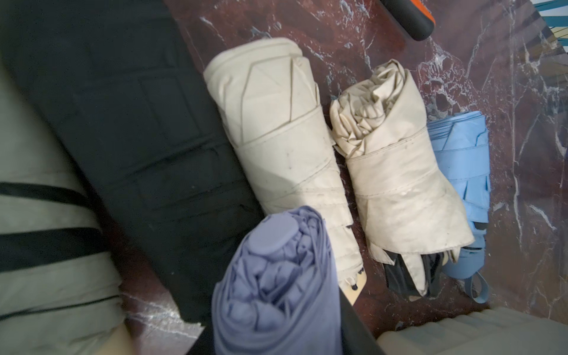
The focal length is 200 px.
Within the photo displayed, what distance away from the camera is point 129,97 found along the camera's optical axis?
0.07m

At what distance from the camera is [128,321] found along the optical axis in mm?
111

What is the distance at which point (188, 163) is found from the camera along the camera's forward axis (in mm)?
85

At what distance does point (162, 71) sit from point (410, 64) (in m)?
0.24

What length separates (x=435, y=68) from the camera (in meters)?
0.23

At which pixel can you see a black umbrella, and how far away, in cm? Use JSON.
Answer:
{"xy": [123, 123], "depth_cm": 7.4}

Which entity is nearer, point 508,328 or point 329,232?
point 329,232

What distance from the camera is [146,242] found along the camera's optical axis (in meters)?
0.09

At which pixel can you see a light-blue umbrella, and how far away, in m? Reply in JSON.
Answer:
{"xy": [461, 171], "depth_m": 0.188}

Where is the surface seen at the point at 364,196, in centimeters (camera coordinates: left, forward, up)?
(-5.9, 14.5, -1.4)

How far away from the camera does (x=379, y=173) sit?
5.27 inches

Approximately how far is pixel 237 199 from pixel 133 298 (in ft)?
0.27

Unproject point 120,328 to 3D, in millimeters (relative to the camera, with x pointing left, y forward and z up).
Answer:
(80, 97, -70)

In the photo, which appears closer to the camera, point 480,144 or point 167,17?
point 167,17

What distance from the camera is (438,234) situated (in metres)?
0.13

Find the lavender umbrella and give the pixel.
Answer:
[270,291]

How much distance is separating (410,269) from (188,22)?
211mm

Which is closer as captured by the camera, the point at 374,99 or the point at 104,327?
the point at 104,327

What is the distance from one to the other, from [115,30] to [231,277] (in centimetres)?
9.4

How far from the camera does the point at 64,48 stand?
0.227ft
